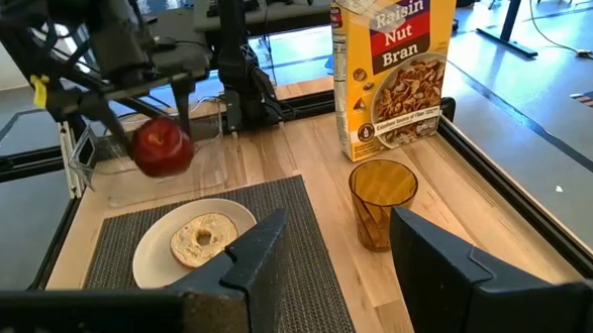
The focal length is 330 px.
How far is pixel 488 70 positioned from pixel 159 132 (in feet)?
10.43

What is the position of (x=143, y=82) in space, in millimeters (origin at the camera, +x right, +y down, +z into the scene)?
(-182, -101, 396)

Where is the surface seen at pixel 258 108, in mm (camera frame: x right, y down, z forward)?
(-85, -131, 740)

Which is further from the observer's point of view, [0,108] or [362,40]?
[0,108]

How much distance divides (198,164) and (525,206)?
59.4 cm

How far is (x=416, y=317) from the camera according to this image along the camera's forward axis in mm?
82

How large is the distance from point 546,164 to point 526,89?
98.1 cm

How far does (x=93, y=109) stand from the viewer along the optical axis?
0.38 metres

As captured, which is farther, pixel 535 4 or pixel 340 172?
pixel 535 4

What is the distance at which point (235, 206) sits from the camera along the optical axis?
1.822 ft

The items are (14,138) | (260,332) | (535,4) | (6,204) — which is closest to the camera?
(260,332)

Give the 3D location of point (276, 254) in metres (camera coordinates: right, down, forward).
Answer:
(-0.005, 0.022, 0.084)

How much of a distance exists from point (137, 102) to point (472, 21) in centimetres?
418.8

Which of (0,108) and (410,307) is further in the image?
(0,108)

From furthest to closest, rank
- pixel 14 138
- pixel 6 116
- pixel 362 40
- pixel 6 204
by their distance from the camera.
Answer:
pixel 6 116
pixel 14 138
pixel 6 204
pixel 362 40

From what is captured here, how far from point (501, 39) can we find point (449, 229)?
3623mm

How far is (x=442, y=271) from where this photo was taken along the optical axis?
0.223 ft

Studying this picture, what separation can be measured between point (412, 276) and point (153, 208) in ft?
1.96

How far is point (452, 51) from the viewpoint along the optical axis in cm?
321.7

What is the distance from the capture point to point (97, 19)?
1.230 ft

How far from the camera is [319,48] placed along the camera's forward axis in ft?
10.69

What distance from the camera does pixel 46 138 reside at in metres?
2.77

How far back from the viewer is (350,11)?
459 millimetres
